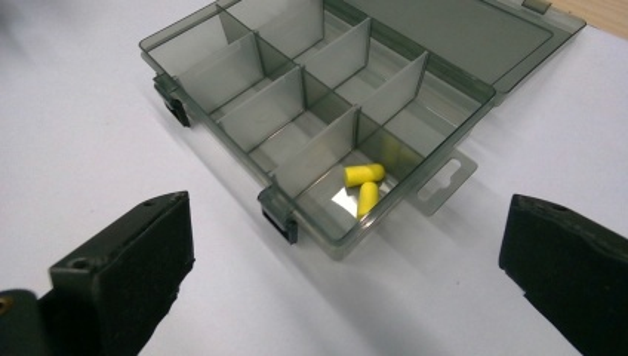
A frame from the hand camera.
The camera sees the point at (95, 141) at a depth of 9.3in.
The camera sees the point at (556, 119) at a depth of 8.5in.
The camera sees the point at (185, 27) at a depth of 9.2in.
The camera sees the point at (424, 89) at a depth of 9.2in.
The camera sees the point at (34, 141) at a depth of 9.5in.
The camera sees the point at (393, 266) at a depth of 7.0in.
